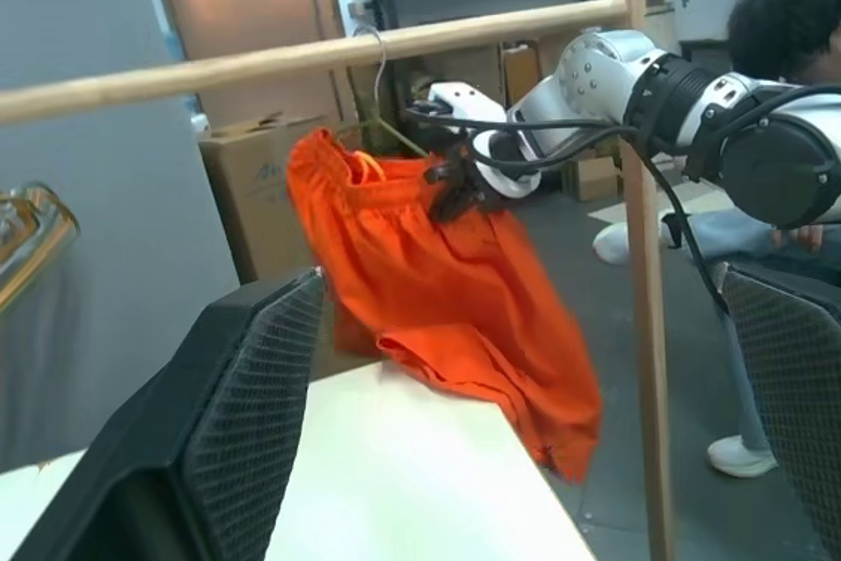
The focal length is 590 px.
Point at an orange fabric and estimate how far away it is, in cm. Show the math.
Location: (455, 297)
Opposite edges: (292, 201), (593, 373)
Size in the image = √((593 - 292)² + (373 - 201)²) = 347 px
Real size ≈ 30.3 cm
Distance from the camera = focal length · real size / size in the image = 590 · 30.3 / 347 = 51.5 cm
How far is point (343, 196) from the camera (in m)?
0.50
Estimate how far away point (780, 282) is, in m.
0.09
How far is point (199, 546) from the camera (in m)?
0.06
